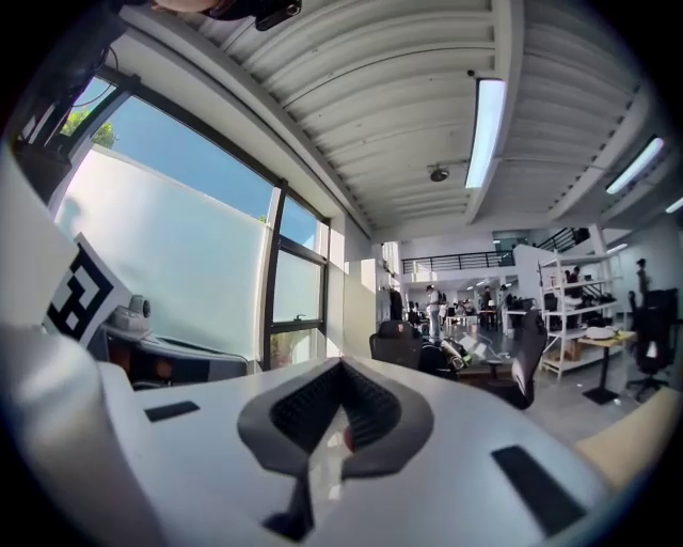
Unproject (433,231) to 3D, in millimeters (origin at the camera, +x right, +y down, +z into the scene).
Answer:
(1571, -781, 2510)

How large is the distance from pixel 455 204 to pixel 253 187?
272.5 cm

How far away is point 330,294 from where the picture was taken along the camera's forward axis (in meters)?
2.044

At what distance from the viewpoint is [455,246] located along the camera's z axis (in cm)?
406.6

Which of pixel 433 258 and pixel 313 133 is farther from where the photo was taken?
pixel 433 258

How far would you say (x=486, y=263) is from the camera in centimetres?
374.8

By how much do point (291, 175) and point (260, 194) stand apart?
368 mm

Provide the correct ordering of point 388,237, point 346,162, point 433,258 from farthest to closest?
1. point 433,258
2. point 388,237
3. point 346,162

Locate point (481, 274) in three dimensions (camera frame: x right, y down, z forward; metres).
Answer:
(3.960, -0.070, 3.745)

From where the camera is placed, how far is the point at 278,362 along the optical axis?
1446 millimetres

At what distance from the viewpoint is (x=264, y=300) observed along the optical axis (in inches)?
49.40

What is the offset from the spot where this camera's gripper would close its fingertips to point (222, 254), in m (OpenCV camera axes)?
(-0.889, -0.214, 0.921)

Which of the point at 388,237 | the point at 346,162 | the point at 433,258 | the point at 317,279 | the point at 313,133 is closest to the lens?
the point at 313,133

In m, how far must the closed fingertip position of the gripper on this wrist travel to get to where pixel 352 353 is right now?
1.848

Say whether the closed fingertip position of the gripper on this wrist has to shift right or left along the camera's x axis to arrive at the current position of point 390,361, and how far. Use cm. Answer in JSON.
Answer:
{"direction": "right", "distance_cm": 43.9}

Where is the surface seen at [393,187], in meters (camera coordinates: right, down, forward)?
(0.667, -1.180, 1.920)

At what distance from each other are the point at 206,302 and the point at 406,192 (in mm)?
2511

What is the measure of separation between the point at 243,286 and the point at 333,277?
111.8cm

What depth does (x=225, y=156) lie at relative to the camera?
972 millimetres

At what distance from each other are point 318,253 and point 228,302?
1198mm

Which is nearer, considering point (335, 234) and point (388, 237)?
point (335, 234)

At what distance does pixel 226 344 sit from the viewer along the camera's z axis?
1002mm

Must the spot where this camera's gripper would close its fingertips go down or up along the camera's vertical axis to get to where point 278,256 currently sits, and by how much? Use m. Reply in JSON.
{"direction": "up", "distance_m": 0.232}

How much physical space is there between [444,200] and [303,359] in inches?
116.26

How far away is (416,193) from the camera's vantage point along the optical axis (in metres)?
1.997

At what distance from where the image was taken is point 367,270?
6.155ft
